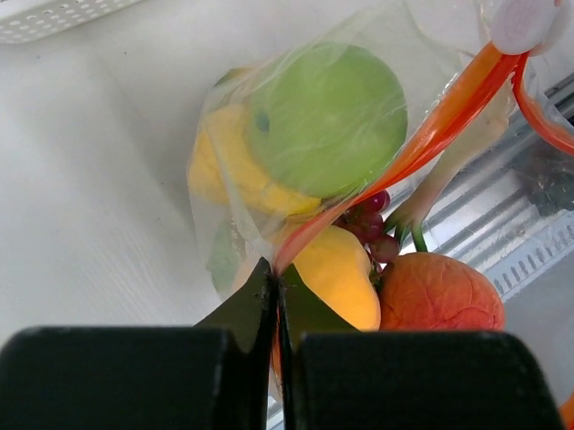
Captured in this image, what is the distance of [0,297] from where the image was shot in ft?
1.014

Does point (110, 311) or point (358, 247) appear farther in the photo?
point (110, 311)

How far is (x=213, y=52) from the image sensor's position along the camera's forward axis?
33.5 cm

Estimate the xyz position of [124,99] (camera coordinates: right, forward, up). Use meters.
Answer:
(-0.138, 0.322, 0.098)

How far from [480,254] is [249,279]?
34.5 centimetres

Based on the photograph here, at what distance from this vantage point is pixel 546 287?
0.407m

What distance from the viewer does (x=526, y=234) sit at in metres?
0.401

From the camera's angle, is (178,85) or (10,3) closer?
(10,3)

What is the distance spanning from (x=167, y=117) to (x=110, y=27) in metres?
0.088

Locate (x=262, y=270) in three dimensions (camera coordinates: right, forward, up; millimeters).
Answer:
(-8, 127, -18)

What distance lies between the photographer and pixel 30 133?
309mm

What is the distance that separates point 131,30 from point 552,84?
1.370ft

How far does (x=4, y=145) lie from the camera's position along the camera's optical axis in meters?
0.306

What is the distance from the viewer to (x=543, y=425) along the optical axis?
3.0 cm

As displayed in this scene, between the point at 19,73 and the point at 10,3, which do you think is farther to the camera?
the point at 19,73

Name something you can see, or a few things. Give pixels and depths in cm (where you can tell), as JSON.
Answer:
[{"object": "lemon", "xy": [335, 272], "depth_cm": 18.2}, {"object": "zip-top bag", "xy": [222, 203]}, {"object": "peach", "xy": [438, 291], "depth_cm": 19.2}, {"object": "green apple", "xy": [325, 119]}]

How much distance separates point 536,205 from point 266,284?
0.394 meters

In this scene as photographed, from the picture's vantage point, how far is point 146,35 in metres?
0.324
